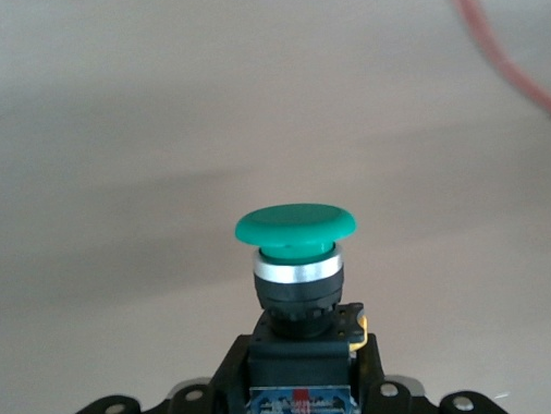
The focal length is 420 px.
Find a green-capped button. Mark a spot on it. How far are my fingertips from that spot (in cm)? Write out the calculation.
Where the fingertips would meet: pixel (305, 357), depth ~ 16.4 cm
Green-capped button: pixel (293, 233), depth ~ 12.4 cm
Ahead = object depth - fingertip depth = 12.4 - 16.4 = -4.0 cm
Right of the fingertips ~ -0.1 cm
Down from the fingertips ~ -5.2 cm
Straight-line distance = sqrt(ahead**2 + right**2 + down**2) = sqrt((-4.0)**2 + (-0.1)**2 + (-5.2)**2) = 6.6 cm
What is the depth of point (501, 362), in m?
0.38
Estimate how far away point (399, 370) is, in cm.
36.4
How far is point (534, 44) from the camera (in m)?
0.27
